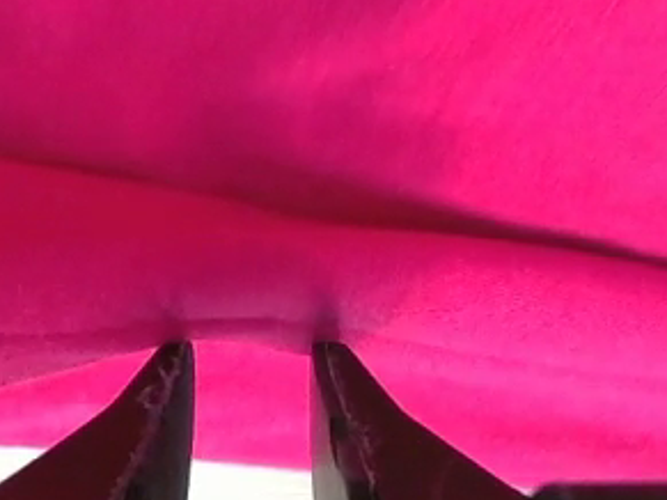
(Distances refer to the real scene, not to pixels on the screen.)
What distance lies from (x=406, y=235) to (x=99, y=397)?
0.066 meters

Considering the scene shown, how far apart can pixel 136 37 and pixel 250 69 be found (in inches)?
0.66

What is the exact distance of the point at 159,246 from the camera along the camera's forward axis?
0.461ft

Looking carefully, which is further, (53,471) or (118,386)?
(118,386)

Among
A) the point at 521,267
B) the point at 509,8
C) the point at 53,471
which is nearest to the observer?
the point at 53,471

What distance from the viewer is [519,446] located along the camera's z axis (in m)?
0.206

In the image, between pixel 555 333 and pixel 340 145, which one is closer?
pixel 340 145

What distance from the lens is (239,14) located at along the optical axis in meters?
0.121

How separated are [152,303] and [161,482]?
51 millimetres

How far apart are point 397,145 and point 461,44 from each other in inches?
0.77

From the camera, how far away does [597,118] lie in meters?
0.144

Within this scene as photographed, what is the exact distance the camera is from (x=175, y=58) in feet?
0.408

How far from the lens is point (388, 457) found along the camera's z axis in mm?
93

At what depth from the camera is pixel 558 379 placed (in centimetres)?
18.5

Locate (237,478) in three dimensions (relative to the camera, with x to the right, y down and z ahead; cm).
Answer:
(-2.3, 5.4, 21.2)

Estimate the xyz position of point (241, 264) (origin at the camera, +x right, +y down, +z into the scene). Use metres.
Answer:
(-0.015, 0.002, 0.146)

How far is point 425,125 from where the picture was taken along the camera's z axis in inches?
5.51

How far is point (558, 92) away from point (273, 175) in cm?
4.5

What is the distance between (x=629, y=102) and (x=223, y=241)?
0.067 meters

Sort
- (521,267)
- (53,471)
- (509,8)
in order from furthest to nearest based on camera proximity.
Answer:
(521,267) → (509,8) → (53,471)

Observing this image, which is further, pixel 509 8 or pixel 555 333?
pixel 555 333

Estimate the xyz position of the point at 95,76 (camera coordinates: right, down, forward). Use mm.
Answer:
(-34, -24, 125)

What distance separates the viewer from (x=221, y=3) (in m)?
0.119
